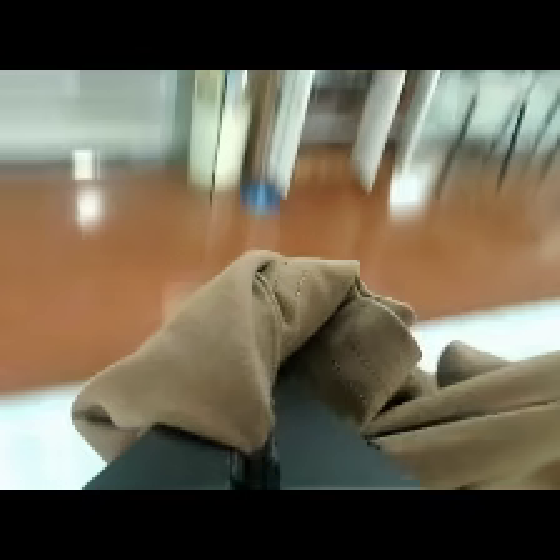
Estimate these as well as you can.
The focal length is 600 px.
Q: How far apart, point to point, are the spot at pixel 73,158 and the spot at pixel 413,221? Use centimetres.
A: 78.3 centimetres
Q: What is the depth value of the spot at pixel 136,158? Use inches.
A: 54.5 inches
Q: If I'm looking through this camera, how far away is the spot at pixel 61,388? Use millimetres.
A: 824 millimetres
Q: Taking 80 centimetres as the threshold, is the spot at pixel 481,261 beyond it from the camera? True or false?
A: True
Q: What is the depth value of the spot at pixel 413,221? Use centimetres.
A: 139.0 centimetres
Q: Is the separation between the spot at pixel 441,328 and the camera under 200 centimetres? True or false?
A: True
